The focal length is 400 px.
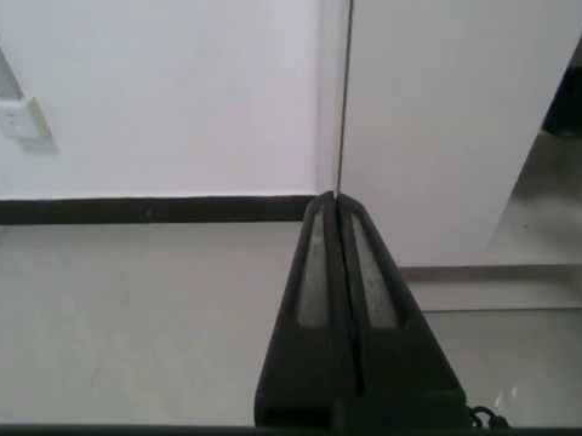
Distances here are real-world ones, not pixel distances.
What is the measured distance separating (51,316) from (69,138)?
0.979 feet

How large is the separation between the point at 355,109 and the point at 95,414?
519 mm

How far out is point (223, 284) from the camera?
0.68m

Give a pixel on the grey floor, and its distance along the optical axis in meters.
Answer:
(98, 327), 0.626 meters

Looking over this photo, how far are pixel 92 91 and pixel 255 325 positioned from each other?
450 mm

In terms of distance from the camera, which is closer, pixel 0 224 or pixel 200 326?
pixel 200 326

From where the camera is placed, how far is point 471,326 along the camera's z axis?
2.048 ft

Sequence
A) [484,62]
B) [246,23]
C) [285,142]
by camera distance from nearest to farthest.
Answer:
[484,62] < [246,23] < [285,142]

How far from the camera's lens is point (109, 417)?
52.3 cm

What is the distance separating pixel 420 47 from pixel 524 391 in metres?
0.50

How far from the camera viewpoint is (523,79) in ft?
1.24

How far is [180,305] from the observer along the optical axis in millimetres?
651

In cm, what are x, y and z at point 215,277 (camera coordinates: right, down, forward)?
(-13.4, 10.5, 69.0)

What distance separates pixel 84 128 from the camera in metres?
0.67

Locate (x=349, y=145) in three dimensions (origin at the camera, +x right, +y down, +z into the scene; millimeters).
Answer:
(62, -77, 422)

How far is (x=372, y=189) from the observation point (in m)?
0.46

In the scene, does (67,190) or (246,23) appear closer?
(246,23)

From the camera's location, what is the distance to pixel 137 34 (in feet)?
1.89
